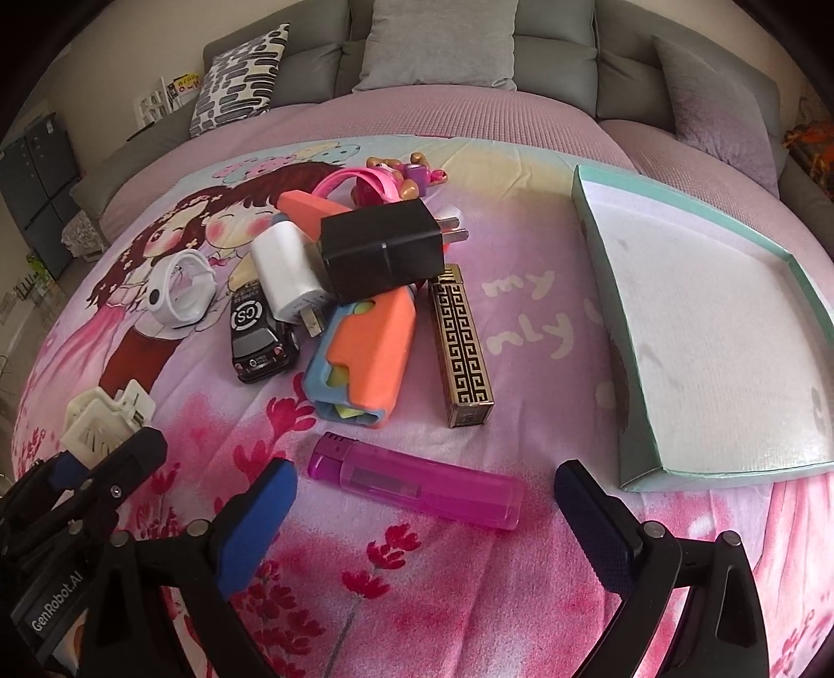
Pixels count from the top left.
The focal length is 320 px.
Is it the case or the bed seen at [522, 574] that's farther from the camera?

the case

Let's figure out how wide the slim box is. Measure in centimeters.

about 1.7 centimeters

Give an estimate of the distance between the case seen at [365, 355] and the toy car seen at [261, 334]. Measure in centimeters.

about 5.1 centimeters

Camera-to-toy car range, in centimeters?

about 13.0 centimeters

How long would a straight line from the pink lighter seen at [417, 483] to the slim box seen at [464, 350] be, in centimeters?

about 5.4 centimeters

